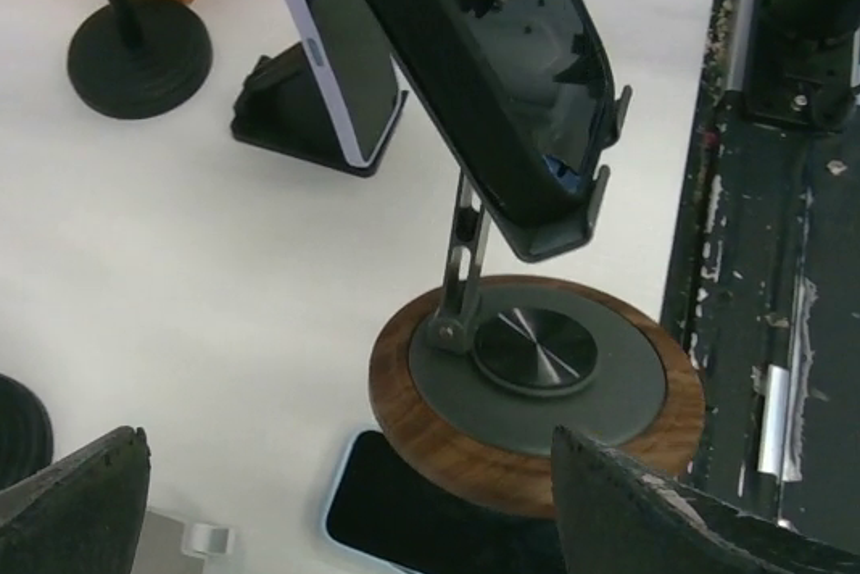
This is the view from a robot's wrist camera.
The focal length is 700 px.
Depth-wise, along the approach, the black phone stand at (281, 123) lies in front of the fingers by 37 cm.
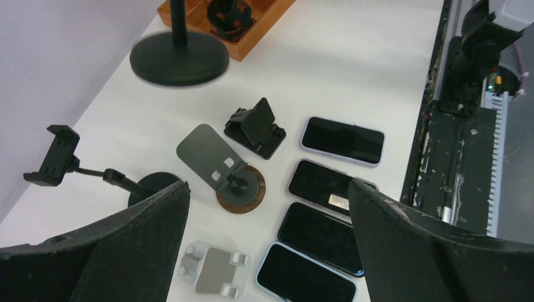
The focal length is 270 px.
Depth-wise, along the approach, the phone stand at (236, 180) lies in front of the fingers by 20 cm.
